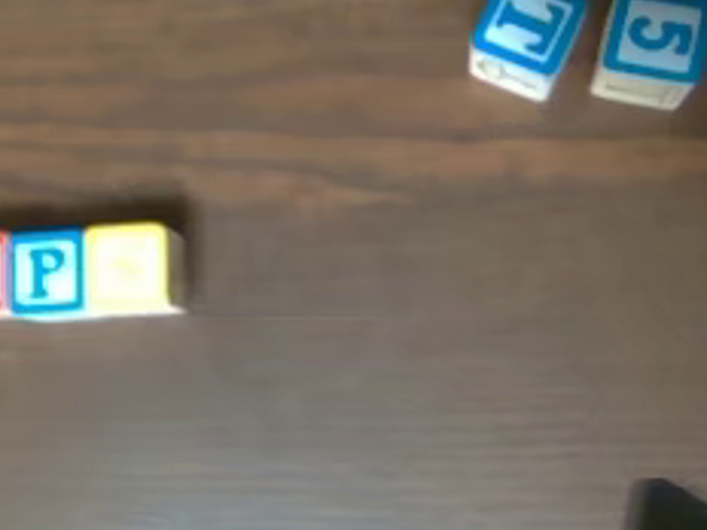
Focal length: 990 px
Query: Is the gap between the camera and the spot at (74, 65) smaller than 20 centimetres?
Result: no
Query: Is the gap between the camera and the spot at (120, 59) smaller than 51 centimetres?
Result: yes
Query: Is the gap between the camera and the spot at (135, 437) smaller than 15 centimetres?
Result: no
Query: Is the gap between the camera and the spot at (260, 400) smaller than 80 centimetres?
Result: yes
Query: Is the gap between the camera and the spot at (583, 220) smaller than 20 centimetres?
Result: no
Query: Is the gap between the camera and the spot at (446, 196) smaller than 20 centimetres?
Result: no
